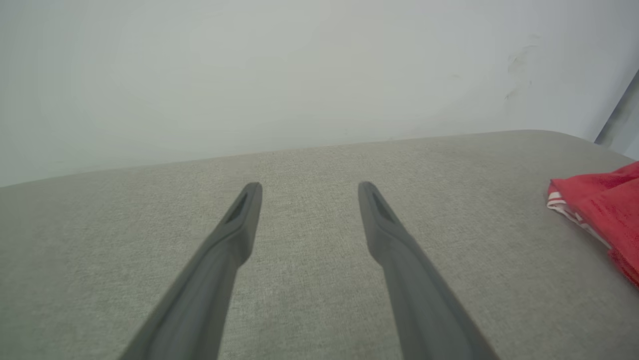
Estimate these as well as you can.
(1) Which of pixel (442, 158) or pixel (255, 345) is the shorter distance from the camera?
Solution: pixel (255, 345)
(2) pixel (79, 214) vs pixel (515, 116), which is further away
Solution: That's pixel (515, 116).
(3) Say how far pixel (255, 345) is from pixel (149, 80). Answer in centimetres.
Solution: About 52.6 cm.
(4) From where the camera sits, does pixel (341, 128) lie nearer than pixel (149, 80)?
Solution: No
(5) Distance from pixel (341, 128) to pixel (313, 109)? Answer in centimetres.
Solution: Somewhere around 8.9 cm.
